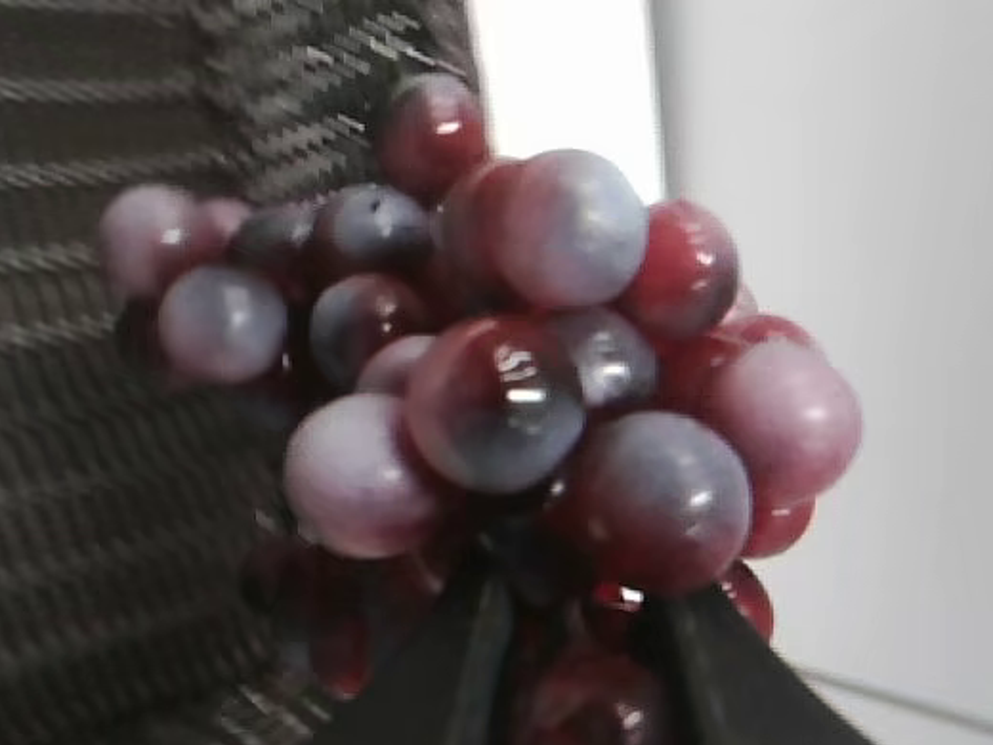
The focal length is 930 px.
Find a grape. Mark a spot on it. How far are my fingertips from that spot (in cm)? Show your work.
Where the fingertips would meet: at (583, 620), depth ≈ 12.1 cm
Grape: at (573, 228), depth ≈ 10.6 cm
Forward = object depth - fingertip depth = 10.6 - 12.1 = -1.5 cm
Right of the fingertips ≈ -0.1 cm
Down from the fingertips ≈ -4.8 cm
Total distance = sqrt(forward^2 + right^2 + down^2) = sqrt((-1.5)^2 + (-0.1)^2 + (-4.8)^2) = 5.0 cm
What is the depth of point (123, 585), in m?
0.246
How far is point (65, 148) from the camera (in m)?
0.246
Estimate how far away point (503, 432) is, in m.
0.095
